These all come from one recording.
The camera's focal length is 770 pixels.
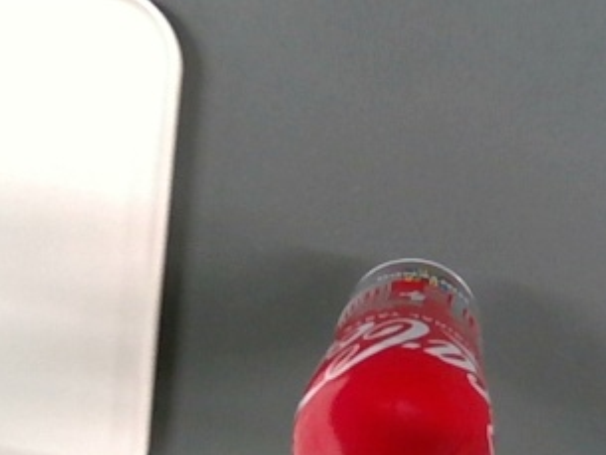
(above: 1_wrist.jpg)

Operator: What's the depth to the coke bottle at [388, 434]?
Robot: 16.3 cm.
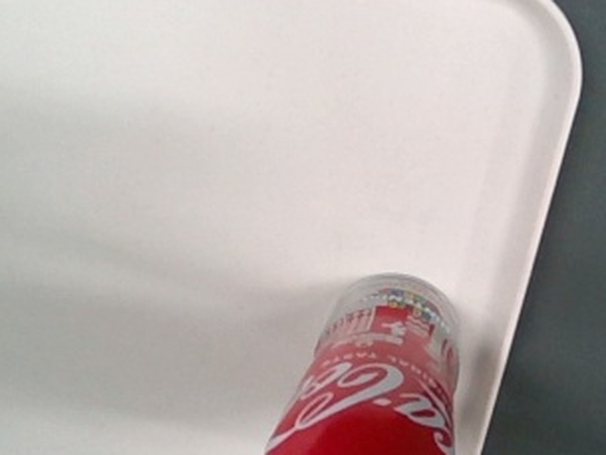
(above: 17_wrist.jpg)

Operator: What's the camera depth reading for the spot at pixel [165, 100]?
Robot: 29.7 cm.
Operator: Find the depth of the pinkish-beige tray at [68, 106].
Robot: 30.4 cm.
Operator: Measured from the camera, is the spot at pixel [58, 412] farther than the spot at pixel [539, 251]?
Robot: Yep.
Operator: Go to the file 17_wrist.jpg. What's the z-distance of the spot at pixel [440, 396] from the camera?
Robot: 21.4 cm.
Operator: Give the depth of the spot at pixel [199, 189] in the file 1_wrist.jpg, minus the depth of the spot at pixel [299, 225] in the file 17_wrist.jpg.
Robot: 9.5 cm.
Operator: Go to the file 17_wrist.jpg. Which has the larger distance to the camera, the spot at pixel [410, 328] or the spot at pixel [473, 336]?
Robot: The spot at pixel [473, 336].
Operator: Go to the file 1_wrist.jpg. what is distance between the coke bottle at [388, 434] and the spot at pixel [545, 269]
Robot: 23.5 cm.
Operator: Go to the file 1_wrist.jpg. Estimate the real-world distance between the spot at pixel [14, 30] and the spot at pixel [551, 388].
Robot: 31.7 cm.
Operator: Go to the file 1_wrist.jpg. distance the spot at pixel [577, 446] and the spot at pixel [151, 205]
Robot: 25.4 cm.
